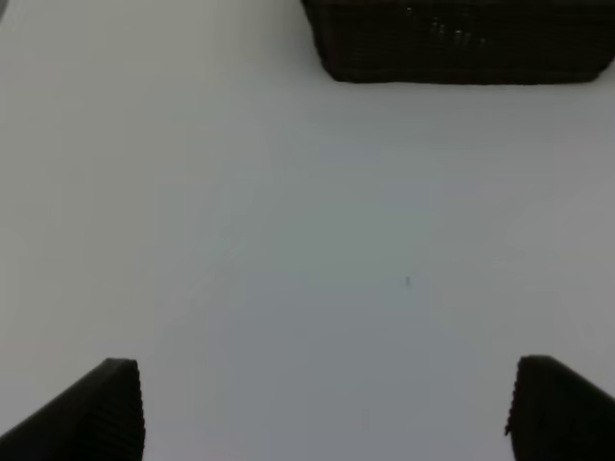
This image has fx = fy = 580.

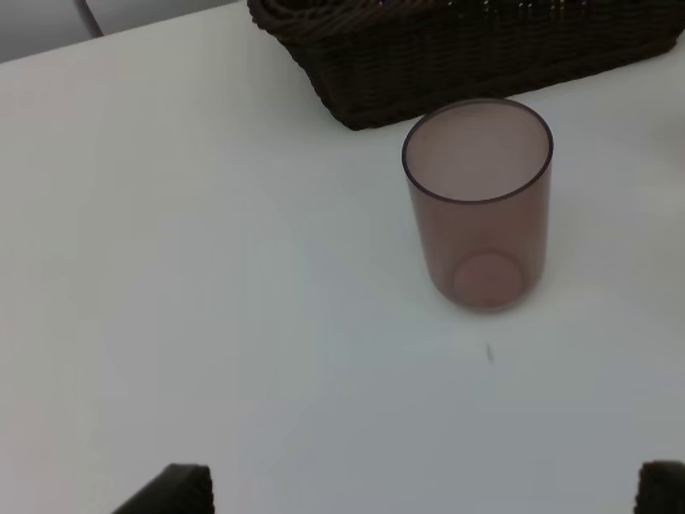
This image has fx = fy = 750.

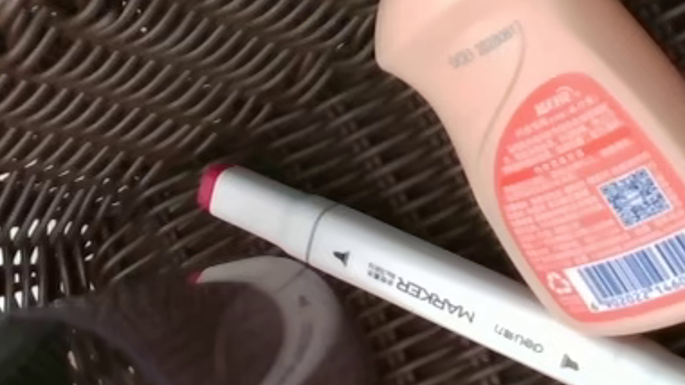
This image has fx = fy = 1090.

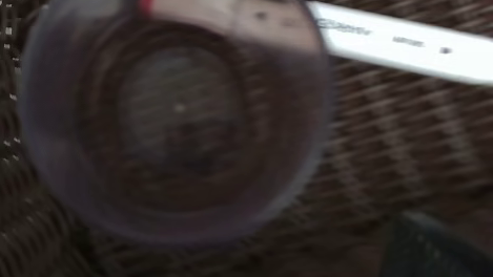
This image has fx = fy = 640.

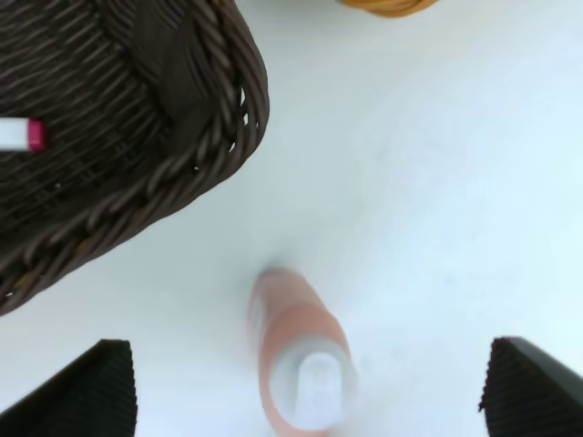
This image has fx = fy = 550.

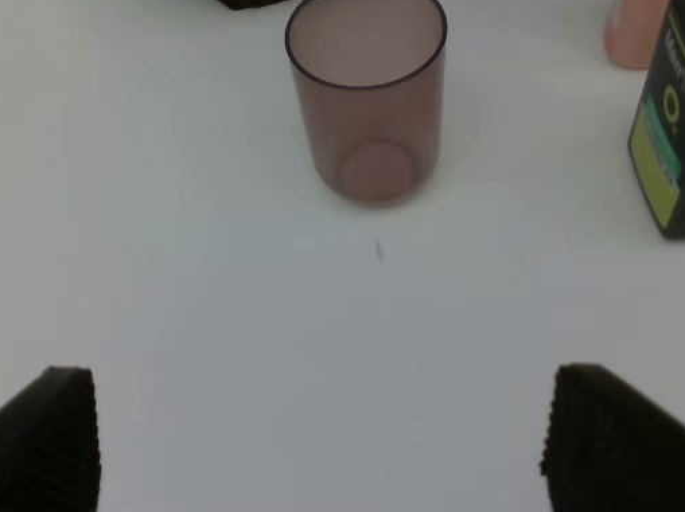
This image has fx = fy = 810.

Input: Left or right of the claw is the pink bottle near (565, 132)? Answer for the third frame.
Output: right
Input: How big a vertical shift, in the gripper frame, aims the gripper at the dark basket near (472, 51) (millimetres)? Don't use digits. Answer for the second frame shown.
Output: up thirty-six millimetres
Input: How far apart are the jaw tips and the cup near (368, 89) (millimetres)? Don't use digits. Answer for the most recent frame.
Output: two hundred nine millimetres
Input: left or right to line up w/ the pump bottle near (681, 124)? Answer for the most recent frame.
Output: right
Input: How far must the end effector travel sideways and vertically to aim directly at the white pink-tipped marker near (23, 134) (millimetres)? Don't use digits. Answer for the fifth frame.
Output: left one hundred twenty millimetres, then up seventeen millimetres
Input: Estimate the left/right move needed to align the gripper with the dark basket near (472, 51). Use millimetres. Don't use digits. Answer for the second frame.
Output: right forty millimetres
